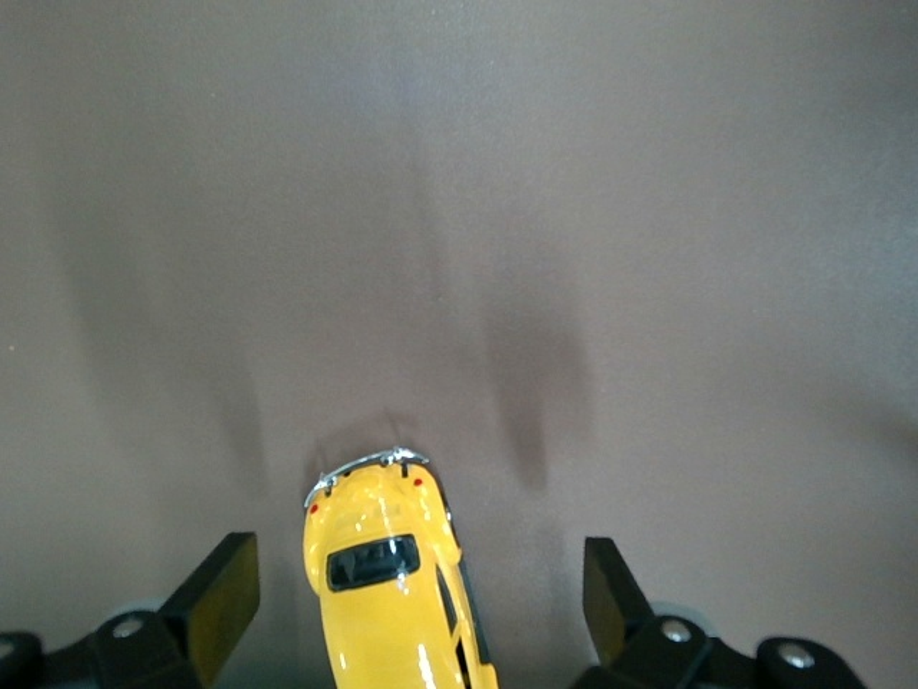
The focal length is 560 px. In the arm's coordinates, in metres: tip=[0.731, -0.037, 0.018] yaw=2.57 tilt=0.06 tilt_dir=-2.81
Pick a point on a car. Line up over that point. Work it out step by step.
Car: at (385, 573)
Where the gripper would land: (425, 549)
Gap right in the picture ~ -0.010 m
Gap up in the picture ~ -0.001 m
Picture right, in the arm's axes = (cos(yaw), sin(yaw)) = (cos(2.57), sin(2.57)) = (-0.841, 0.541)
Picture up, in the arm's axes = (-sin(yaw), cos(yaw)) = (-0.541, -0.841)
Move = gap right * picture right + gap up * picture up = -0.010 * (-0.841, 0.541) + (-0.001) * (-0.541, -0.841) = (0.009, -0.005) m
Goal = tip + move = (0.731, -0.037) + (0.009, -0.005) = (0.740, -0.042) m
Length of the move = sqrt(0.009**2 + (-0.005)**2) = 0.010 m
Already lined up (within 0.02 m)? 0.010 < 0.02, so yes
